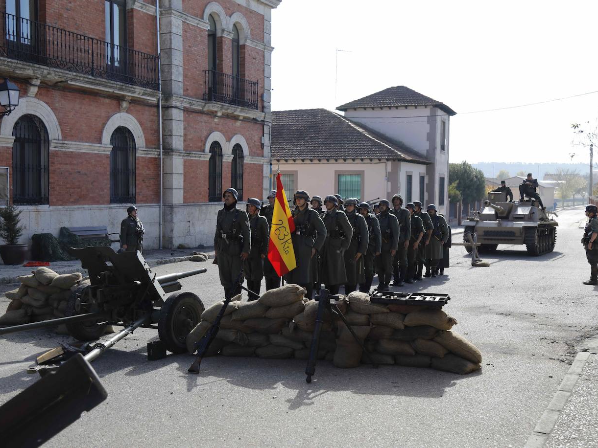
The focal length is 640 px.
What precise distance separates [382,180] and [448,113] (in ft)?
29.2

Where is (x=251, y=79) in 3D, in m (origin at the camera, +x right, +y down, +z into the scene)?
(-1.87, -5.61, 25.02)

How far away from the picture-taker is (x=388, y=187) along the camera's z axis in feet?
111

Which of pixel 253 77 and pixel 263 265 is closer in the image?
pixel 263 265

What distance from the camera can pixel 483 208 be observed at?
926 inches

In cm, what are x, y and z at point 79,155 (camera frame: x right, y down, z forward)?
(-598, -187, 1746)

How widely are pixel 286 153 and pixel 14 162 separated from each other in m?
20.7

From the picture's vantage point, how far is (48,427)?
1965 millimetres

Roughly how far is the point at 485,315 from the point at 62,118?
12.2 metres

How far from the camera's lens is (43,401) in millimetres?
1962

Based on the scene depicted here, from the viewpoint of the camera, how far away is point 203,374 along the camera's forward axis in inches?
260

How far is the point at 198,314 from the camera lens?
25.7 feet

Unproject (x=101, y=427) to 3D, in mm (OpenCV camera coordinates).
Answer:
(-1556, 1600, 5049)

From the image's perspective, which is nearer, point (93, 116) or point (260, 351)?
point (260, 351)

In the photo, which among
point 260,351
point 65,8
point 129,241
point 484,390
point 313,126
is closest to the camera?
point 484,390

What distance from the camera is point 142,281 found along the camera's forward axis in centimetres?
738

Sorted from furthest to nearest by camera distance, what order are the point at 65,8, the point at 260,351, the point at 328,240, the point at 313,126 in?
1. the point at 313,126
2. the point at 65,8
3. the point at 328,240
4. the point at 260,351

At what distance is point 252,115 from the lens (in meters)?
24.5

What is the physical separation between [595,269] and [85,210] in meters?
12.9

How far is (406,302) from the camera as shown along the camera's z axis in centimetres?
679

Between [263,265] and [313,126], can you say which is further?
[313,126]

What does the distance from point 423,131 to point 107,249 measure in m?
33.0

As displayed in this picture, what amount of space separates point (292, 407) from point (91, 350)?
84.0 inches
